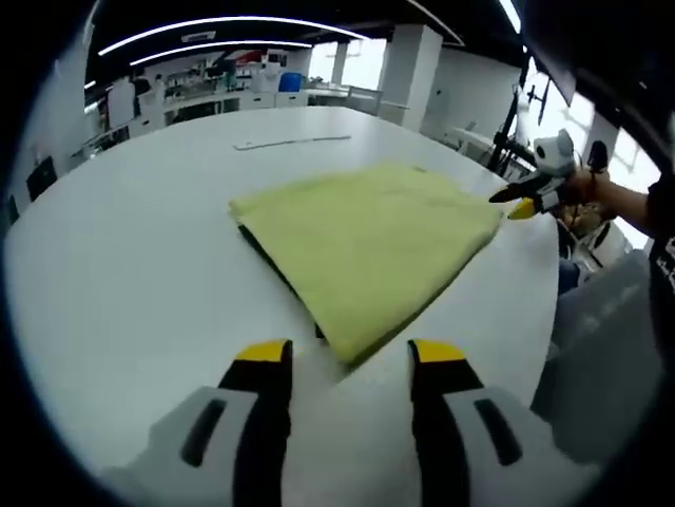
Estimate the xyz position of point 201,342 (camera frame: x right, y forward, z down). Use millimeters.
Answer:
(-102, 120, 66)

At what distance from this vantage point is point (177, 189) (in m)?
0.25

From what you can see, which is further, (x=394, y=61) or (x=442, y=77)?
(x=442, y=77)

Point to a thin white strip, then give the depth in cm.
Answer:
(290, 141), 44.8 cm

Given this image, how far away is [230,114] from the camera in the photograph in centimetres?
70.2

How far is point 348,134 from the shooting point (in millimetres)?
571

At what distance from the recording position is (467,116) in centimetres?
369.9

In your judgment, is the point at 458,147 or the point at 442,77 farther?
the point at 442,77

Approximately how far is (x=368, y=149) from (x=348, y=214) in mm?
311

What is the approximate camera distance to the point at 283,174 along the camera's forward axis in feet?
1.04

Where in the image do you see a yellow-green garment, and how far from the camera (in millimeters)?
(369, 238), 215 millimeters

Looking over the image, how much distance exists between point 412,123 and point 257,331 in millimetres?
4740

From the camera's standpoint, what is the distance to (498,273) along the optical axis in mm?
231

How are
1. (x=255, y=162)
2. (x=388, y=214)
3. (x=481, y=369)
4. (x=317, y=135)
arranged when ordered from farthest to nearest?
(x=317, y=135) > (x=255, y=162) > (x=388, y=214) > (x=481, y=369)

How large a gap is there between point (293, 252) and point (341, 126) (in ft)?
2.02

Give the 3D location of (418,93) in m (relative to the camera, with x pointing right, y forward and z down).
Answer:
(1.383, 3.437, -3.026)

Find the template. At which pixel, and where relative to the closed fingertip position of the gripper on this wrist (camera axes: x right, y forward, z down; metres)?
(270, 261), offset (-0.066, 0.064, -0.039)

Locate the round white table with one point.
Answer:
[128,265]

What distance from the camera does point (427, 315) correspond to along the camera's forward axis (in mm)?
173

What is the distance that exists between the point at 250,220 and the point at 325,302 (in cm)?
12.5

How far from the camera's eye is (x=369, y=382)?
0.412 ft
